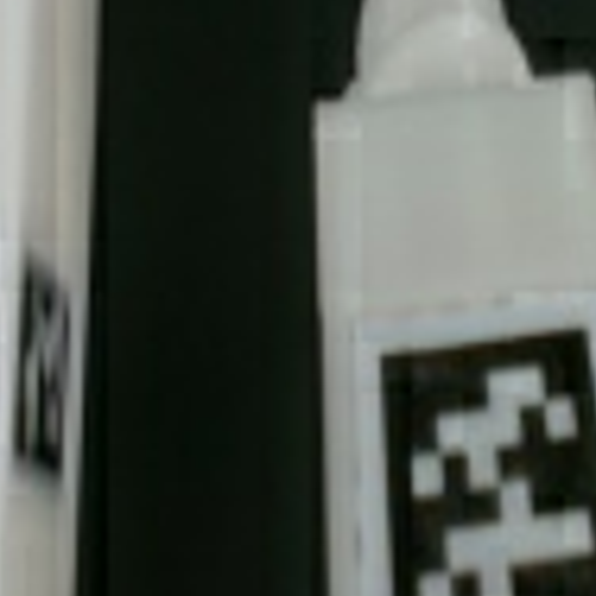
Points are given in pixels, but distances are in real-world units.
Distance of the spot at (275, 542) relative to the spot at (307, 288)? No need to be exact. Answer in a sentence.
The segment joining the spot at (307, 288) and the spot at (275, 542) has a length of 3 centimeters.
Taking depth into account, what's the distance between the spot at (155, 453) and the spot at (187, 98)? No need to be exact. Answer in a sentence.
From the spot at (155, 453) to the spot at (187, 98) it is 4 centimeters.
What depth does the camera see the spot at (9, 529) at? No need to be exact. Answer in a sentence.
The camera's distance to the spot at (9, 529) comes out to 17 centimeters.
